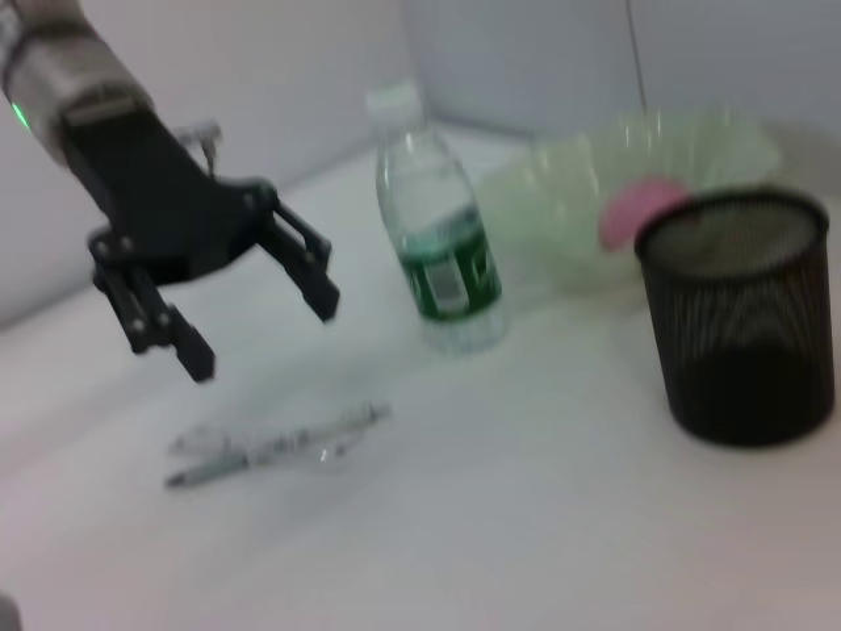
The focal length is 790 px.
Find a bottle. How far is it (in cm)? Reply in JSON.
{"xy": [425, 191], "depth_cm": 47.5}
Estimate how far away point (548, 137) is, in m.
0.831
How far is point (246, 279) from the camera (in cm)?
75.4
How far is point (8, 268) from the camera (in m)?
0.814
